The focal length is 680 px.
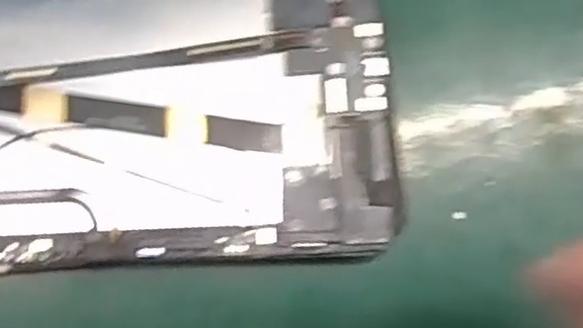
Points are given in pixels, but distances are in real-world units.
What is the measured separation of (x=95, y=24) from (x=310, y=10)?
93mm

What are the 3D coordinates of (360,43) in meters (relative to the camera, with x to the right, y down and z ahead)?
(0.028, -0.050, 0.290)

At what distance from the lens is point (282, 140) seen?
28.6cm

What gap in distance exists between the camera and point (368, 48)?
290mm

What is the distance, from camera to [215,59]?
0.291m

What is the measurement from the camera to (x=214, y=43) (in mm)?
290

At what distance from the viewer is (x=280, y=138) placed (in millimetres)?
286

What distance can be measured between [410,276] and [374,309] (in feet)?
0.072

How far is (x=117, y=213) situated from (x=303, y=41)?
10.7 cm

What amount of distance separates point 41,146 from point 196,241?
80 millimetres

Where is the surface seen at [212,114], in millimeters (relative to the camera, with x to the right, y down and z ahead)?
(-33, -21, 287)

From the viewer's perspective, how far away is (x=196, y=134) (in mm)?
286

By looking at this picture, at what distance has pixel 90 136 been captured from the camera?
0.937 feet

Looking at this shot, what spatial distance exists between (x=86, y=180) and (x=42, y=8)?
0.079 m

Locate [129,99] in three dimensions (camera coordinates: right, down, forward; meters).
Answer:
(-0.070, -0.028, 0.288)

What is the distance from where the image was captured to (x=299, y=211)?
0.281 meters

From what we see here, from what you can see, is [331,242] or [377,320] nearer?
[331,242]

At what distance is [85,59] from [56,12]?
2.5 centimetres

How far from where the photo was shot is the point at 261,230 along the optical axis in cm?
28.0
